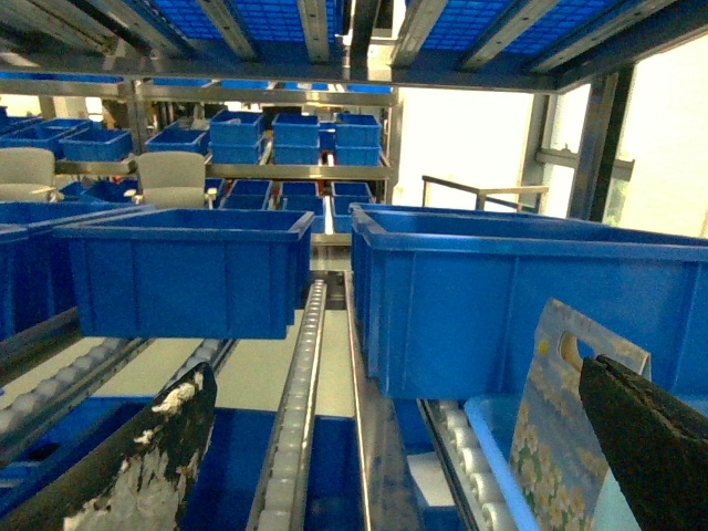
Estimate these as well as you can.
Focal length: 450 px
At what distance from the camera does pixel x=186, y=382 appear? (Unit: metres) approximately 0.088m
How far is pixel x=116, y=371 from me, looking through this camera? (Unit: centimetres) approximately 64.3cm
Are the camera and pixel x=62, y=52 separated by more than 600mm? yes
